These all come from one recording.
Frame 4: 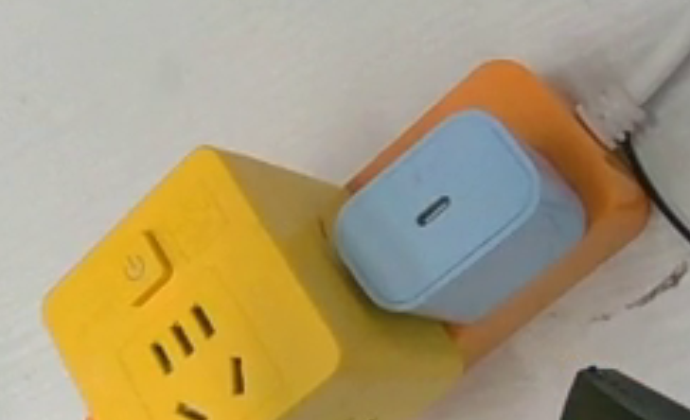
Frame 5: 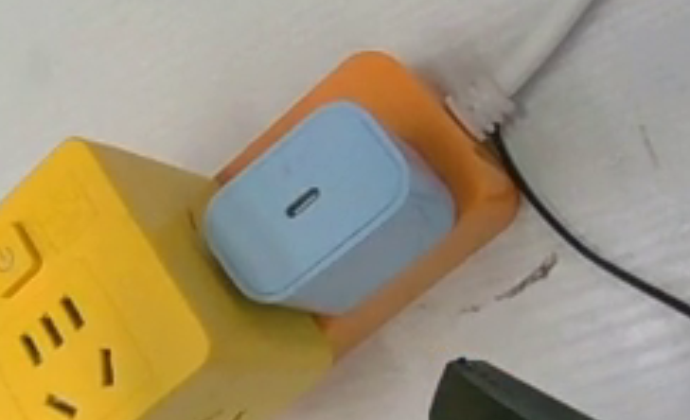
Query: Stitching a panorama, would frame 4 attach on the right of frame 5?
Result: no
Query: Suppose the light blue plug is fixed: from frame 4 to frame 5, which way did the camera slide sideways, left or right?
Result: right
